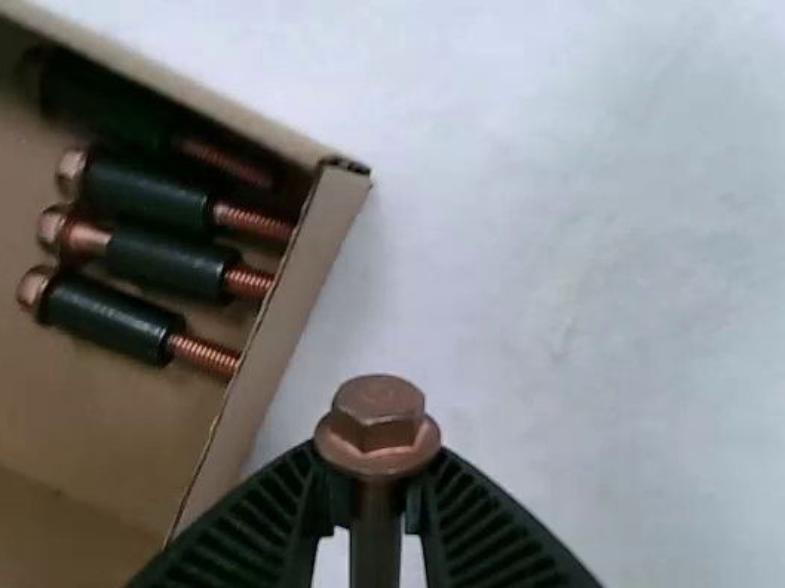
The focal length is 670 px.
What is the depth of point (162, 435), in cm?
22.8
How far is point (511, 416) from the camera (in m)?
0.21
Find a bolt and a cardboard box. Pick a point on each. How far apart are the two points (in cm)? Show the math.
Bolt: at (123, 322), depth ≈ 21.1 cm
Cardboard box: at (76, 453), depth ≈ 23.4 cm
Offset across the image ≈ 5.1 cm
Depth offset = 23.4 − 21.1 = 2.3 cm
Straight-line distance = √(offset across the image² + depth offset²) = √(5.1² + 2.3²) = 5.6 cm
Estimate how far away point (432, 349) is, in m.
0.21
